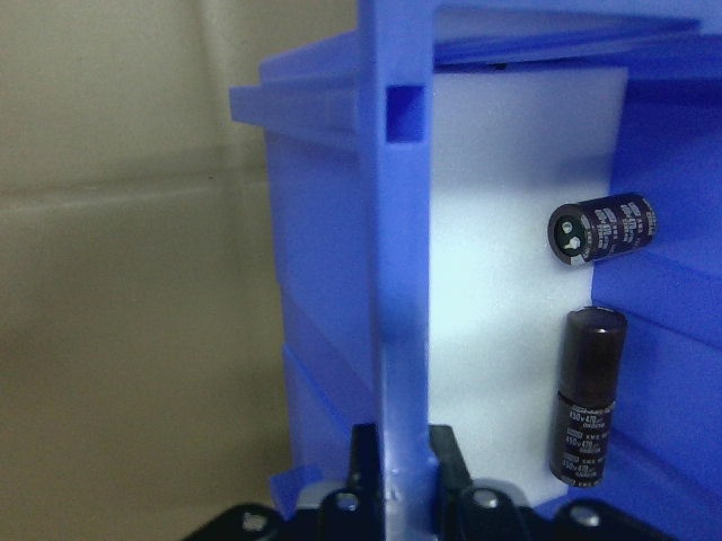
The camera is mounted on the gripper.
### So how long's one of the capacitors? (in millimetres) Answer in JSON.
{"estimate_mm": 94}

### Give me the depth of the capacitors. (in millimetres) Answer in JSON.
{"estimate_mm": 252}

